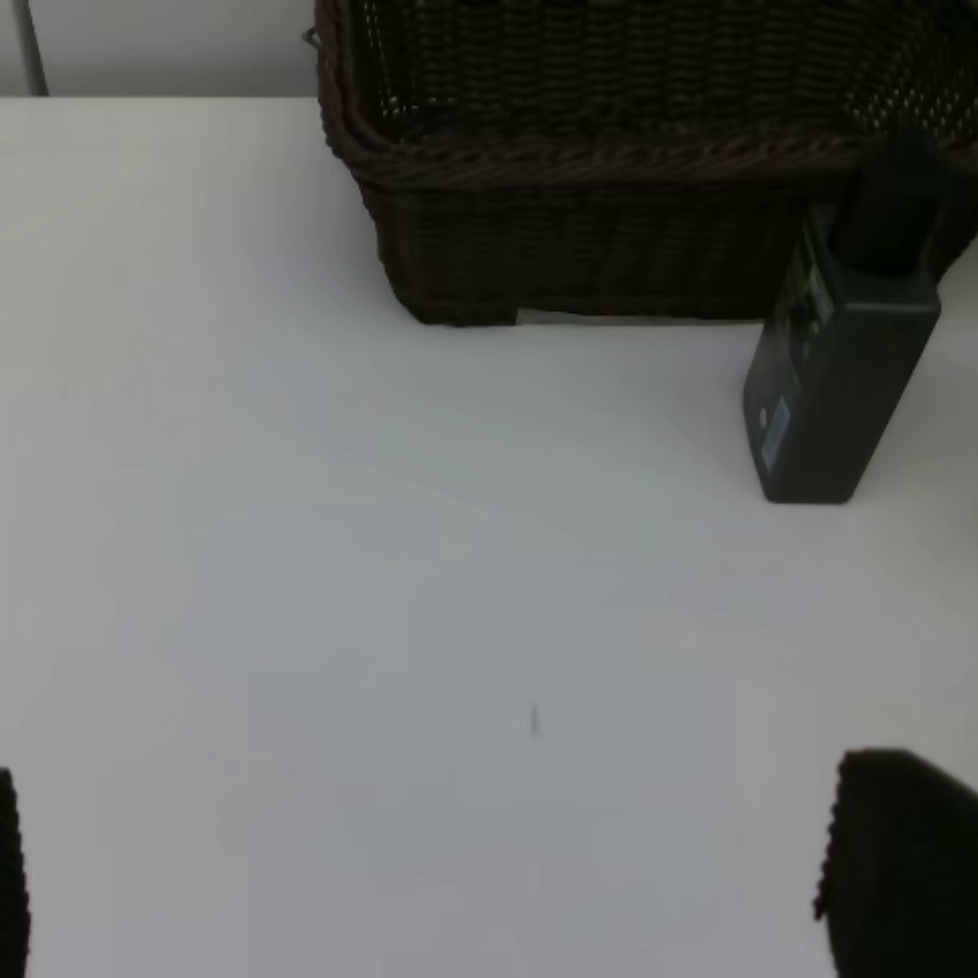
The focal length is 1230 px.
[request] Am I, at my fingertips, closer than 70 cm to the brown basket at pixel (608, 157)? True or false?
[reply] True.
